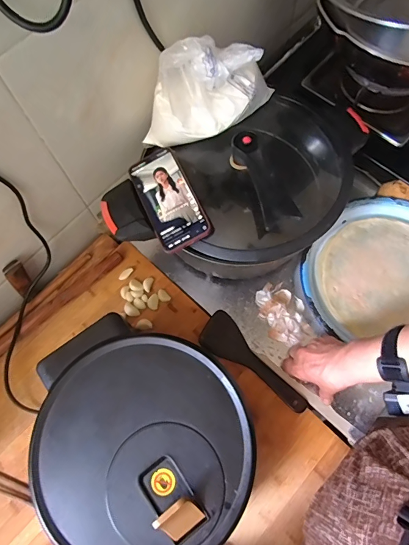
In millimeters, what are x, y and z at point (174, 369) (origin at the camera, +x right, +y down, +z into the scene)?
(-41, 134, 503)

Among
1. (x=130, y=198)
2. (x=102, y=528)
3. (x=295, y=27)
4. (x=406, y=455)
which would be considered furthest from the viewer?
(x=295, y=27)

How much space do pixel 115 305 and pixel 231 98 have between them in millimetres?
393

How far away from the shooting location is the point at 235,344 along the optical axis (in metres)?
0.627

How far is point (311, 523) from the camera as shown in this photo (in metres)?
0.477

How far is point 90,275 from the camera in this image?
0.677 meters

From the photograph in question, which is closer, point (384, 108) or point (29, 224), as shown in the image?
point (29, 224)

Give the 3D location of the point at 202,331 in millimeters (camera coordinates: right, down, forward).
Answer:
(-4, 103, 634)

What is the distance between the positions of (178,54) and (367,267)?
0.472 metres

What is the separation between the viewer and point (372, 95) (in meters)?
0.653

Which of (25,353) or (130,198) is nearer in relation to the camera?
(130,198)

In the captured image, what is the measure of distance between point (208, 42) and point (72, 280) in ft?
1.473

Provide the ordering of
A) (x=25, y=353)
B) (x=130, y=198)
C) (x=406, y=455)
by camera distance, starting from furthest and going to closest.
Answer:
(x=25, y=353)
(x=130, y=198)
(x=406, y=455)

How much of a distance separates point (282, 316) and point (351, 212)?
0.250 metres

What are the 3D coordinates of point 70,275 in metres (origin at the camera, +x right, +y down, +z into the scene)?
(-0.249, 0.006, 0.675)

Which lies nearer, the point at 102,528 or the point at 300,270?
the point at 102,528

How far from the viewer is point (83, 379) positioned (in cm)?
50.4

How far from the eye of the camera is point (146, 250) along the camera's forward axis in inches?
27.28

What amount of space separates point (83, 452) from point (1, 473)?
215 millimetres

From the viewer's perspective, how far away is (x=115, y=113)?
1.902 feet

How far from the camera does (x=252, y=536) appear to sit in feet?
1.783

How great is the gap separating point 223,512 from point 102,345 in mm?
263

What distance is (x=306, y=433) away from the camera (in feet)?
1.901
